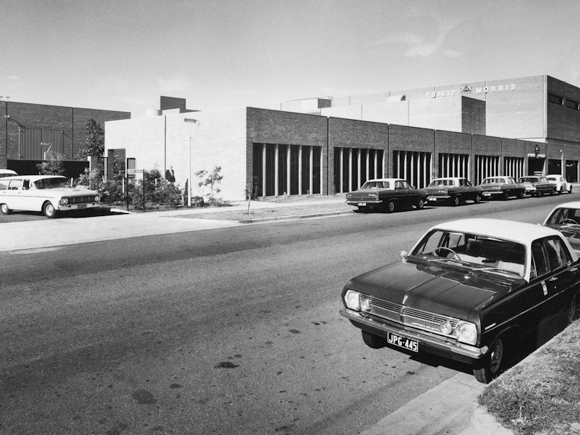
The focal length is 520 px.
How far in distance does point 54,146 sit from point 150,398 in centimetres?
5687

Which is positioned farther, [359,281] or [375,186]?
[375,186]

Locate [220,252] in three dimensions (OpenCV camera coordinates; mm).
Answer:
(-1576, 793, 11892)

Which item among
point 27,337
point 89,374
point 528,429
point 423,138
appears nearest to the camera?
point 528,429

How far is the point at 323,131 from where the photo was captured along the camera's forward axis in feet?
108

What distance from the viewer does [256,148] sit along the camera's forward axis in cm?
2920

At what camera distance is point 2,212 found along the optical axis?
21.9 metres

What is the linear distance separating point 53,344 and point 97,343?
478mm

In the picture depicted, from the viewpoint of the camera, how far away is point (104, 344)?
18.9 ft

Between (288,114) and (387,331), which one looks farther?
(288,114)

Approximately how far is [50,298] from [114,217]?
1237 cm

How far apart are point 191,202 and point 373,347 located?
68.0 feet

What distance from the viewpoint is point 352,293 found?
5.66 metres

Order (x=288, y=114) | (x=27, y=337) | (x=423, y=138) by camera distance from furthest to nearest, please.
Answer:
(x=423, y=138)
(x=288, y=114)
(x=27, y=337)

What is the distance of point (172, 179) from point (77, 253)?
68.5 ft

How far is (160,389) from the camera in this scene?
4.64 m

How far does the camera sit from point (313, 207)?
24171mm

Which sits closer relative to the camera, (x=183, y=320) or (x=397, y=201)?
(x=183, y=320)

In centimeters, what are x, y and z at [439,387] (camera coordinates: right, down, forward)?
(138, 157, 478)

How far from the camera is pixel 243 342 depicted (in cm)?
586

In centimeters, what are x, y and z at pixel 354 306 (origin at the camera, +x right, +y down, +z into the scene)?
(70, 96, 562)

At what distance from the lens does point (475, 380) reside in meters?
5.00

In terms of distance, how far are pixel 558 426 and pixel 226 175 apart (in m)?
26.4
